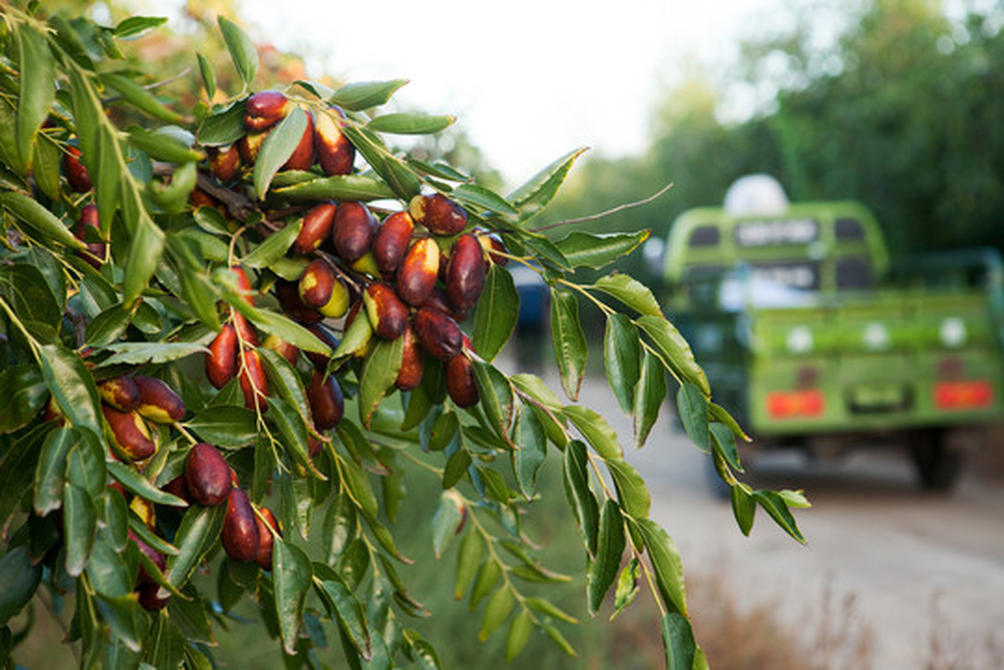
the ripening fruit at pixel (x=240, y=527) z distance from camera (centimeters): 68.7
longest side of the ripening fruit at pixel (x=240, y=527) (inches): 1.3
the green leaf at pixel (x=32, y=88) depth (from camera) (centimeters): 59.9
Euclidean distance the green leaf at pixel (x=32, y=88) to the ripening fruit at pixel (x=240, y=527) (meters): 0.214
